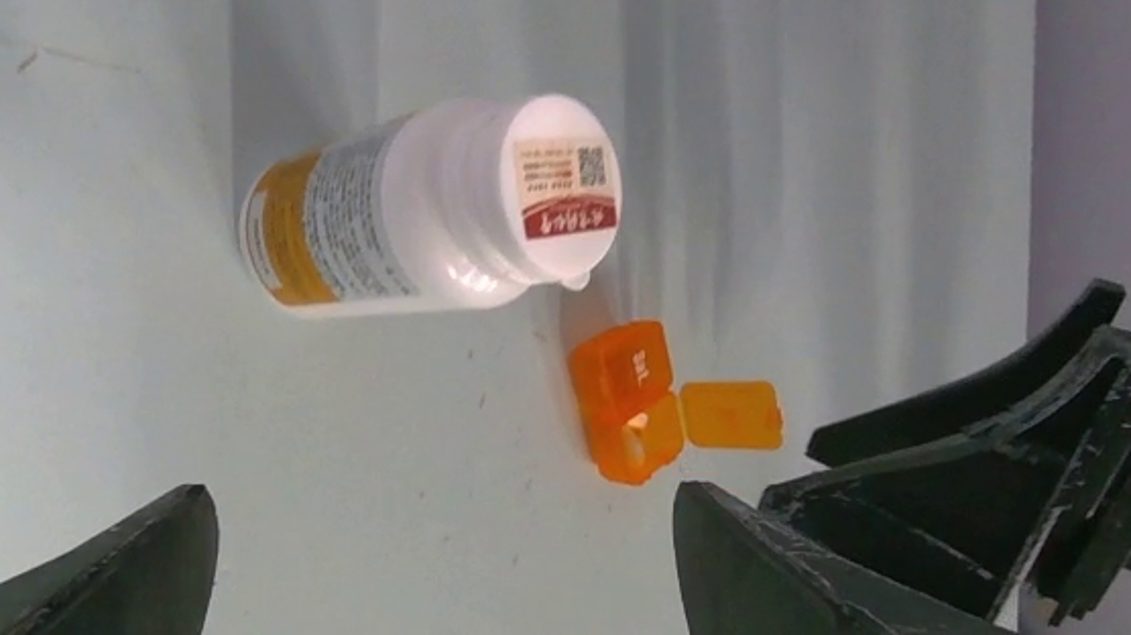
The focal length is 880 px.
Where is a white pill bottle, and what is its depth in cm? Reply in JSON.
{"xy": [448, 208], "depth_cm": 18.6}
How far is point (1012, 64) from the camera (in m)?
0.653
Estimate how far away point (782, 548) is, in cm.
10.8
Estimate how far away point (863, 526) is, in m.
0.284
